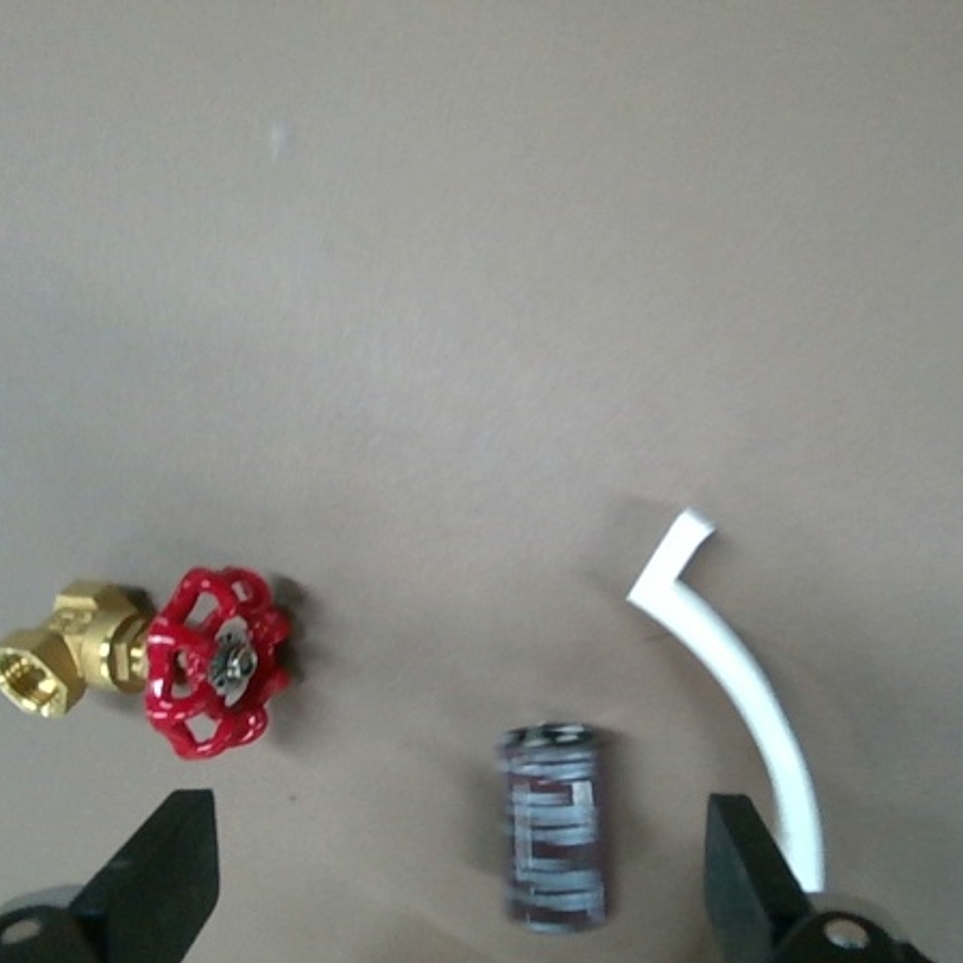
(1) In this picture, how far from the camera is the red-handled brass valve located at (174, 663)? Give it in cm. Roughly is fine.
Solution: 21 centimetres
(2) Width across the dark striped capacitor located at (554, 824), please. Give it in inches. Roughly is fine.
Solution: 1 inch
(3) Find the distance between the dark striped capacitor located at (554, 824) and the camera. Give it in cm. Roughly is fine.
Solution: 21 centimetres
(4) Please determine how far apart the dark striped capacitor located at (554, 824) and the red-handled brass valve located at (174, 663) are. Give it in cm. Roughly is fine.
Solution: 10 centimetres
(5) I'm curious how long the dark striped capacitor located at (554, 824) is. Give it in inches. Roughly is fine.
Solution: 2 inches
